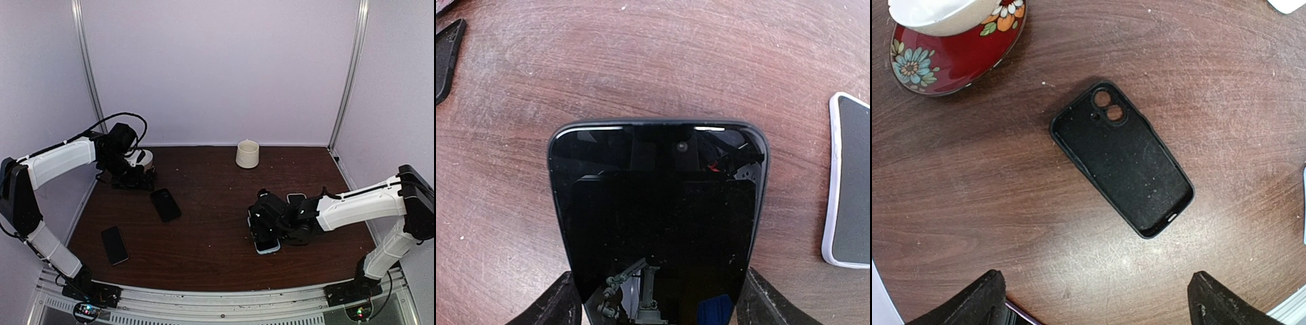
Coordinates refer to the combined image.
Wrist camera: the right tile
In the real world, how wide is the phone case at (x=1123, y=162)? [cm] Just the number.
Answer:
7.9
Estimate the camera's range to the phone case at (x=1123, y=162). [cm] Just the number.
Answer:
21.4
